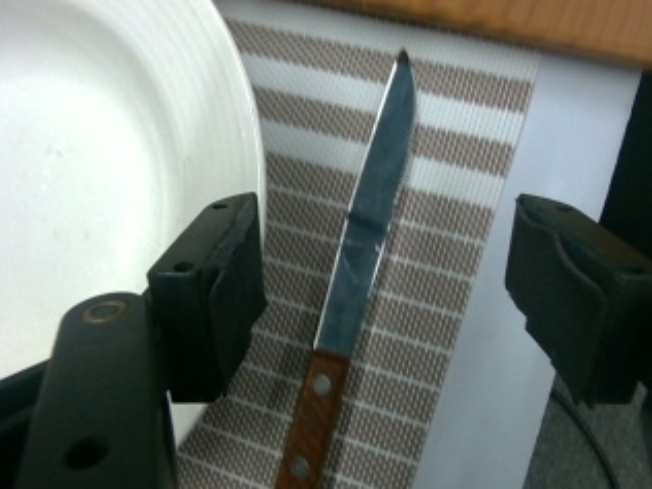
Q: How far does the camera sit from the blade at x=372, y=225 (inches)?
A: Around 6 in.
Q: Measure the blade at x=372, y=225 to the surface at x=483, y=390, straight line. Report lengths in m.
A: It comes to 0.07 m.
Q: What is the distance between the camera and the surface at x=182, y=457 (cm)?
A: 16 cm, roughly.
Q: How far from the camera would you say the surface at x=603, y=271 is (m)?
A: Somewhere near 0.07 m.
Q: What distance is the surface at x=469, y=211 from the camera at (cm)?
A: I'd say 15 cm.
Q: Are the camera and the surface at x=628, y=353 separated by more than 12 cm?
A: no
